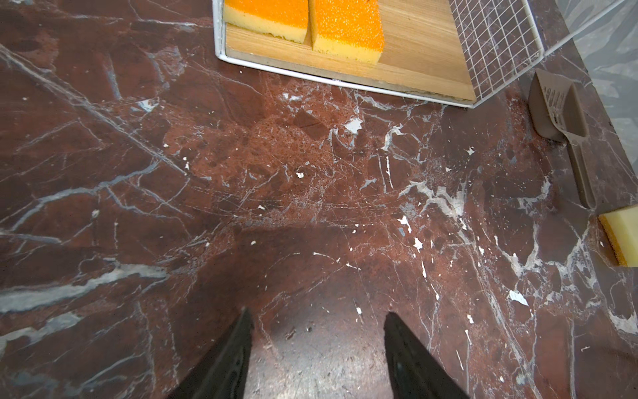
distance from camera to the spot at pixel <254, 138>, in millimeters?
188 mm.
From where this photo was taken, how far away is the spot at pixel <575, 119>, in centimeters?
34.7 cm.
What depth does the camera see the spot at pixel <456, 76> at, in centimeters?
28.0 cm.
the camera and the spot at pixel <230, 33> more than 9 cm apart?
Yes.
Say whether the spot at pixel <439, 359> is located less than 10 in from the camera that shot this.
Yes.
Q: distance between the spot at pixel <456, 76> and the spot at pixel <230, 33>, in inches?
10.4 in.
